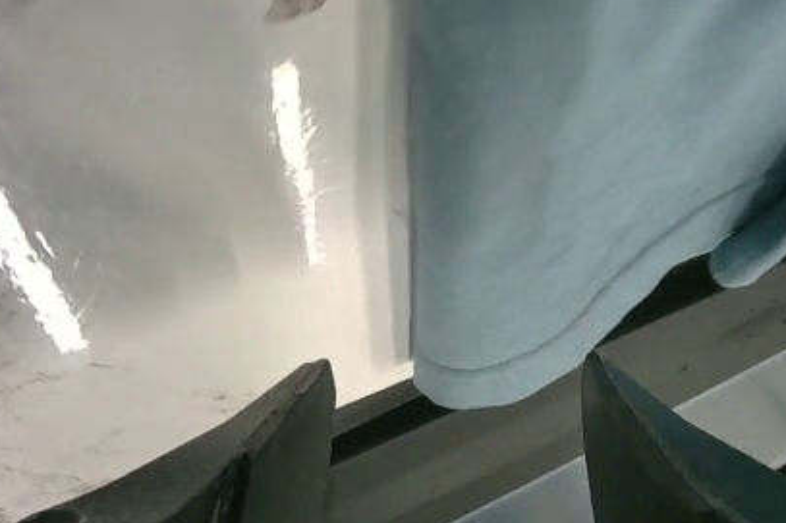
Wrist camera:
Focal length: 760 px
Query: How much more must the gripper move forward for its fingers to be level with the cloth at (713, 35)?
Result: Around 57 millimeters to go.
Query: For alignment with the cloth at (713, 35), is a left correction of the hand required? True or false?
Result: False
